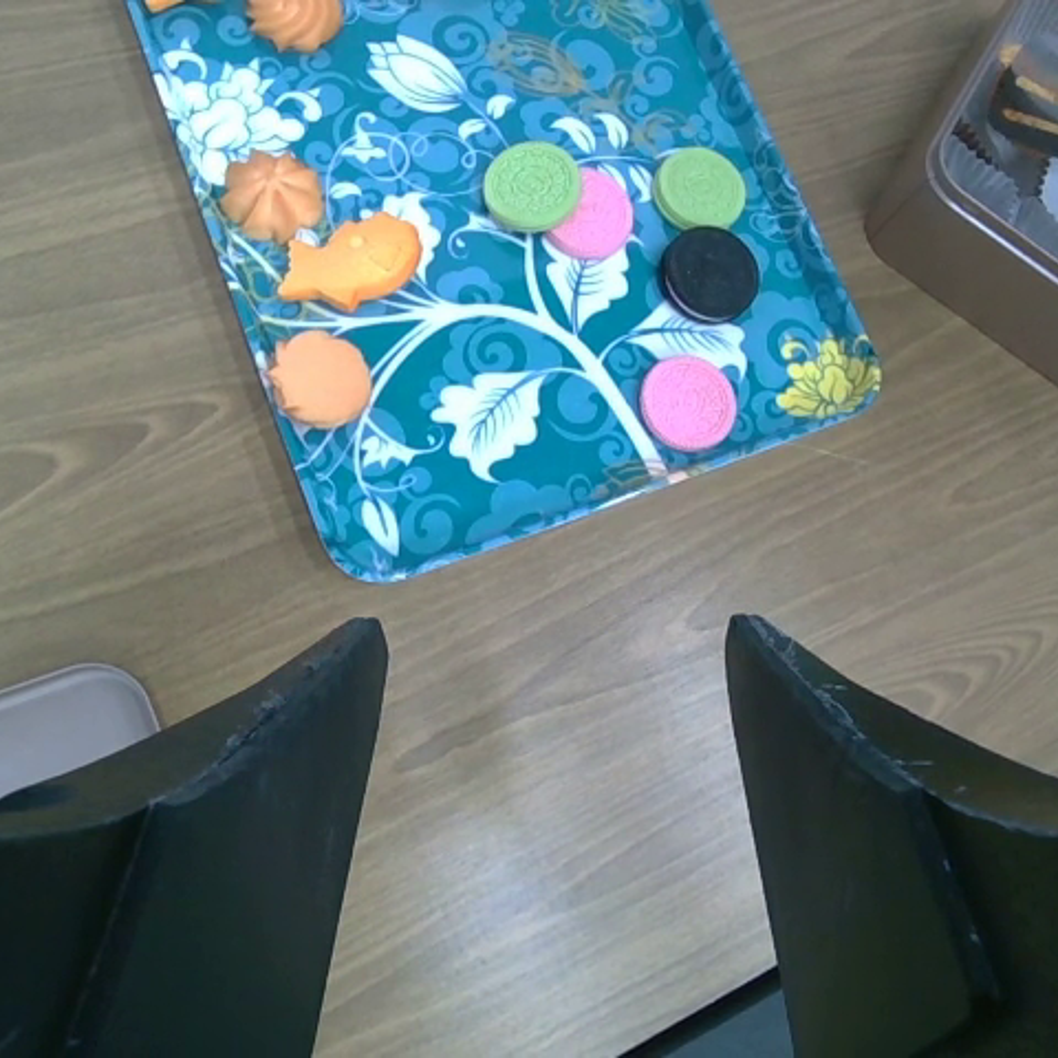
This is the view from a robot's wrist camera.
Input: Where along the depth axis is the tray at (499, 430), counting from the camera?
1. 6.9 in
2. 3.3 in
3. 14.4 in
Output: 3
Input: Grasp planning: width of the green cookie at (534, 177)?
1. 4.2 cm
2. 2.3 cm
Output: 1
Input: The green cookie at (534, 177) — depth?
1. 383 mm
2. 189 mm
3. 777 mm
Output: 1
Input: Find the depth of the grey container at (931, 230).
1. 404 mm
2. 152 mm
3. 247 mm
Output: 1
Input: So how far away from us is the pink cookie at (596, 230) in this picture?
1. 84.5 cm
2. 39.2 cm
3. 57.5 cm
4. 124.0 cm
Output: 2
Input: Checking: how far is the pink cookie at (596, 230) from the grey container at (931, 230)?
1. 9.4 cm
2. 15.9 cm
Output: 2
